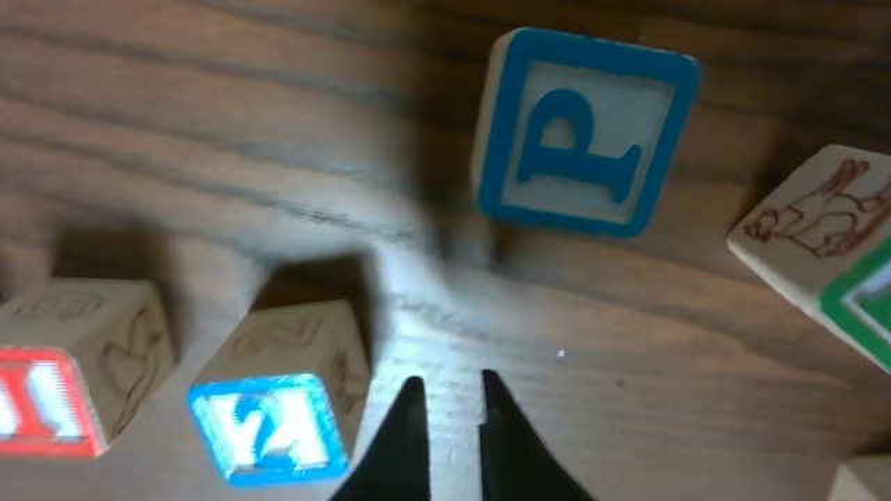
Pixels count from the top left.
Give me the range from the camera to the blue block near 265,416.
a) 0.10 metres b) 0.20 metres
a

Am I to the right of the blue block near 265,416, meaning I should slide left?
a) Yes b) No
a

